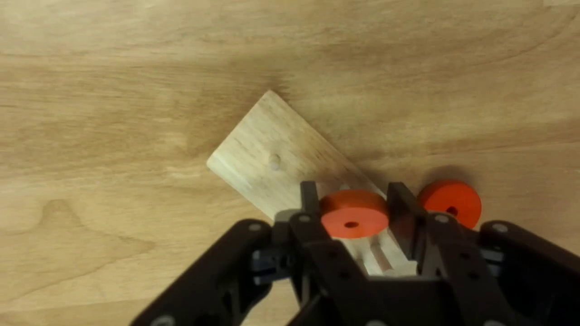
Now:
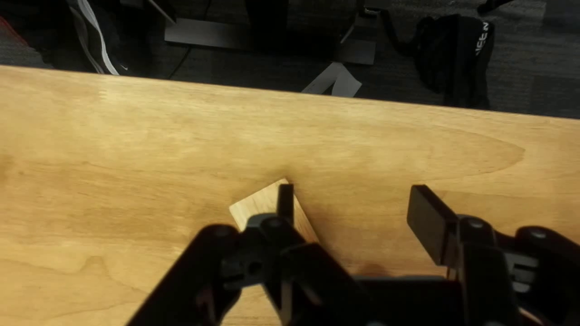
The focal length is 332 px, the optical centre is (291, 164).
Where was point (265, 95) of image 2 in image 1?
out of view
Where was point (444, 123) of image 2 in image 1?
out of view
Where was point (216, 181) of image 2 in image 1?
[210, 50]
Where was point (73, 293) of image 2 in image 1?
[38, 258]
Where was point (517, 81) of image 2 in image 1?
out of view
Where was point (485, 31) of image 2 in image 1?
out of view
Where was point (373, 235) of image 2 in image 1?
[468, 99]
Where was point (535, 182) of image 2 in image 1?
out of view
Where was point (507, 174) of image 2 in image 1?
out of view
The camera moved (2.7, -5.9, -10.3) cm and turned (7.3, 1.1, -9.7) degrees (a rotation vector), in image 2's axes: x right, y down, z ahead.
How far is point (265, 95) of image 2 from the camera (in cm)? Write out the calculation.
In image 1: out of view, so can't triangulate
Depth ≈ 27.4 cm
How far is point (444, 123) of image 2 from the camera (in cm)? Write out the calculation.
In image 1: out of view, so can't triangulate
Depth ≈ 28.3 cm
